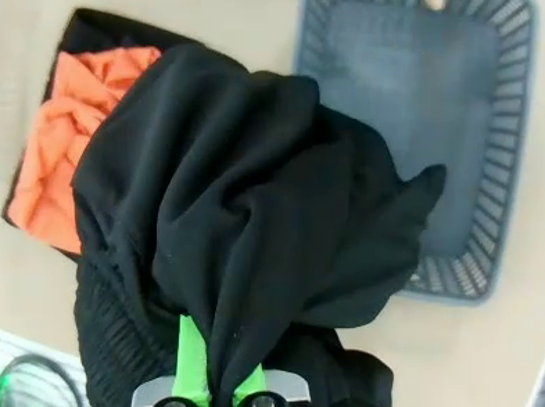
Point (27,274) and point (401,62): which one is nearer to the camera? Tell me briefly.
Closer: point (401,62)
